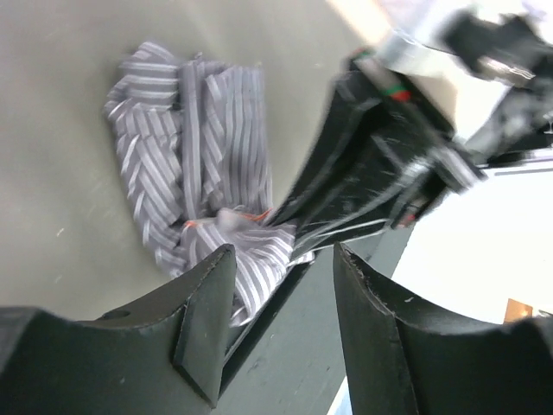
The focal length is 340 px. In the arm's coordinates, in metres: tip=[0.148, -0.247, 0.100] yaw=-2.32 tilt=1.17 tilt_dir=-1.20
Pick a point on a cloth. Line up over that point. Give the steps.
Cloth: at (187, 120)
Spot straight below the gripper: (196, 249)
Error right in the picture: about -0.013 m
Error up in the picture: about 0.074 m
Picture right, in the arm's axes = (cos(yaw), sin(yaw)) = (cos(-2.32), sin(-2.32)) = (-0.681, -0.732)
Picture up, in the arm's axes = (-sin(yaw), cos(yaw)) = (0.732, -0.681)
Move = error right * picture right + error up * picture up = -0.013 * (-0.681, -0.732) + 0.074 * (0.732, -0.681) = (0.063, -0.041) m
New position = tip + move = (0.148, -0.247) + (0.063, -0.041) = (0.211, -0.288) m
Length of the move = sqrt(0.063^2 + (-0.041)^2) = 0.075 m
Lined up before the move (within 0.02 m)? 0.075 >= 0.02, so no
